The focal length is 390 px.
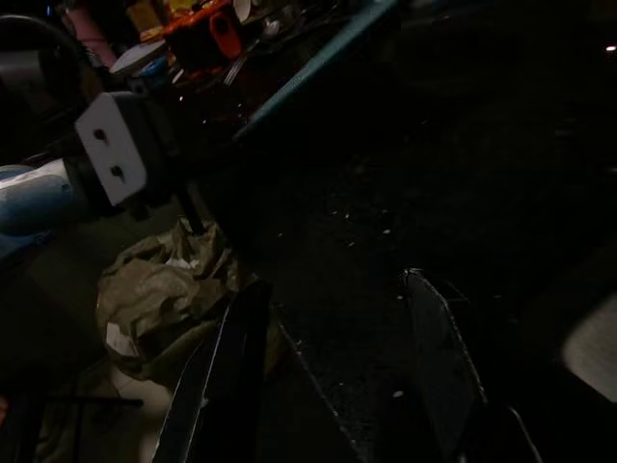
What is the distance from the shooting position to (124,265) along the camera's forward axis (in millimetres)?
995

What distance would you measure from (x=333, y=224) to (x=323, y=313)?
0.065 meters

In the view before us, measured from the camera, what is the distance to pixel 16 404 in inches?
32.07

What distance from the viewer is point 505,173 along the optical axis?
0.740 feet

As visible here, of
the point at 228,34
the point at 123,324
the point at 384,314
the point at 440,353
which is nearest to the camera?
the point at 440,353

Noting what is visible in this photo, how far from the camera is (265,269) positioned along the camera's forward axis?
25.7 centimetres

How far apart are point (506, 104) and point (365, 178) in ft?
0.350

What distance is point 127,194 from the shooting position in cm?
23.8

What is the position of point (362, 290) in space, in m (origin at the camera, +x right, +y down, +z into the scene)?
(0.029, 0.036, 0.215)

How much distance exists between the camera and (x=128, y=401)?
109.5 centimetres

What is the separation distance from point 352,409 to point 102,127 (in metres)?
0.205

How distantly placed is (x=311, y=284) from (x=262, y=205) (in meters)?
0.095

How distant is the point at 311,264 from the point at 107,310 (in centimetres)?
86.3

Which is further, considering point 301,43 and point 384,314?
point 301,43

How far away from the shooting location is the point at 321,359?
0.197m

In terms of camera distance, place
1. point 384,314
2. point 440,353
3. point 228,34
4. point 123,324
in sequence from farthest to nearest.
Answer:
1. point 123,324
2. point 228,34
3. point 384,314
4. point 440,353

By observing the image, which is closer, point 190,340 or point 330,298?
point 330,298

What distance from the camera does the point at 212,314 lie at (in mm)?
901

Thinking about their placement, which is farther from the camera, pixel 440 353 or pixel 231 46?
pixel 231 46

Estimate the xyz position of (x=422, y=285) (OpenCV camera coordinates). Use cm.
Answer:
(3.0, 1.6, 10.1)

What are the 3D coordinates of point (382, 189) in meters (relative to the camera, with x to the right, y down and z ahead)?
(0.049, -0.024, 0.260)

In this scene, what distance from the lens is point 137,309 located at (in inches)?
35.26

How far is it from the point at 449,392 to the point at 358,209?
0.609 feet
